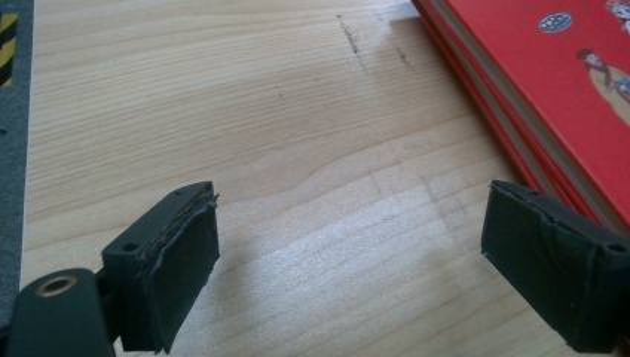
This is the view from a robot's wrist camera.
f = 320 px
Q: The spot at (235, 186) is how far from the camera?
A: about 4.9 in
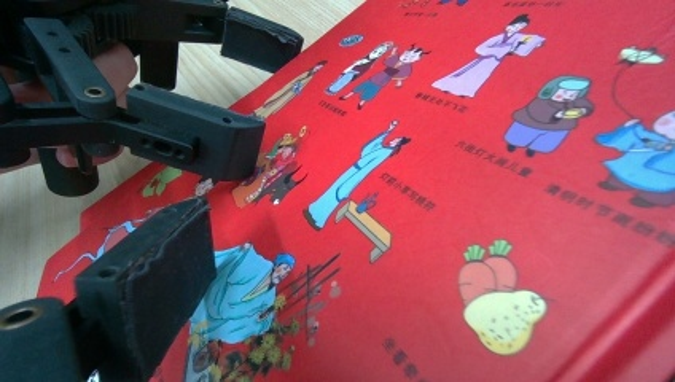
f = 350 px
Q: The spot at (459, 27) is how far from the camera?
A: about 4.6 in
